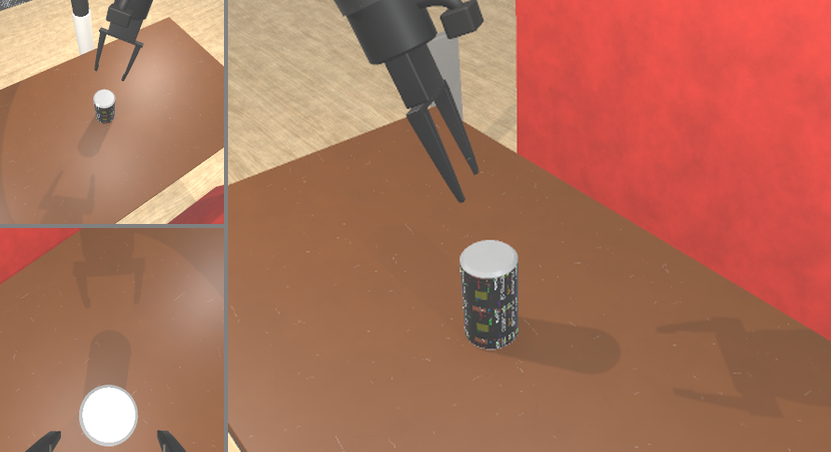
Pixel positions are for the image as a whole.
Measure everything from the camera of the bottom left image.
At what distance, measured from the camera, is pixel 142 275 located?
1.544 ft

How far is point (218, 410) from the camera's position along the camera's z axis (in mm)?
379

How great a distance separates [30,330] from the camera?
39.4 cm

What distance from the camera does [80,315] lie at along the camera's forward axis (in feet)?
1.368

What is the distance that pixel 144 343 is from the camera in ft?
1.348

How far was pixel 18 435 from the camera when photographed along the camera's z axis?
0.328 m

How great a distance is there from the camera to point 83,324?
0.411 m

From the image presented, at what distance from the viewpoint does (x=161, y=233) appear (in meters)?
0.526

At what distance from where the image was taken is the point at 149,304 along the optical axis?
446mm
